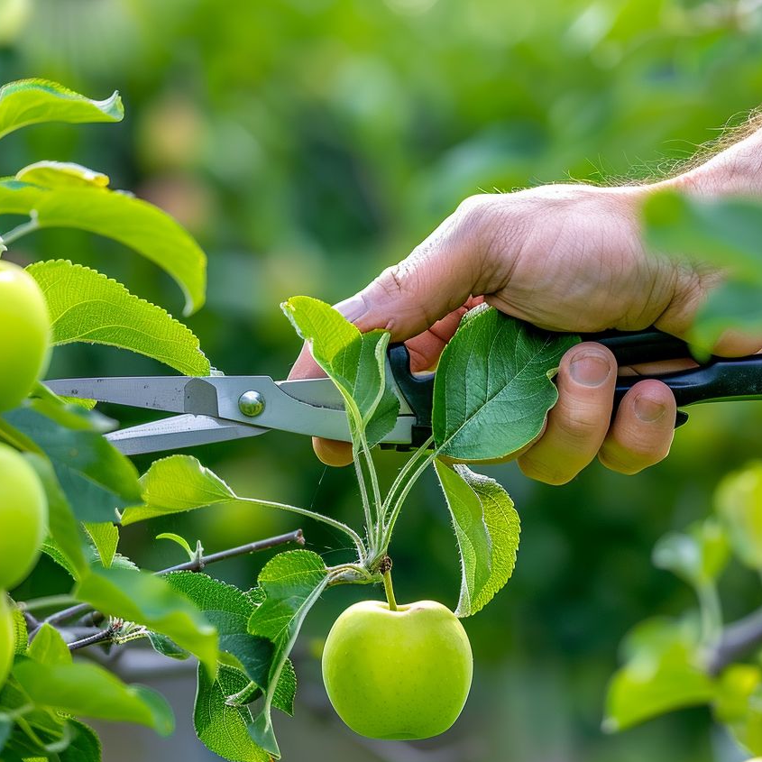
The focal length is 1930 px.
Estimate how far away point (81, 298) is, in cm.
76.0
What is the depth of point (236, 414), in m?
0.890
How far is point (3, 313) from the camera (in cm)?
63.6
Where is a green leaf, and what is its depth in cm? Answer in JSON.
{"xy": [105, 223], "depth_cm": 67.0}
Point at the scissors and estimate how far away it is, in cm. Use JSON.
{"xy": [412, 425], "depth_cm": 90.9}
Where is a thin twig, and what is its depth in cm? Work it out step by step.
Pixel: (188, 567)
Edges: (30, 638), (301, 529)
Size in pixels = √((301 - 30)² + (638 - 529)²) = 292 px
True size ≈ 12.8 cm
Depth = focal length · true size / size in pixels = 1930 · 12.8 / 292 = 84.6 cm
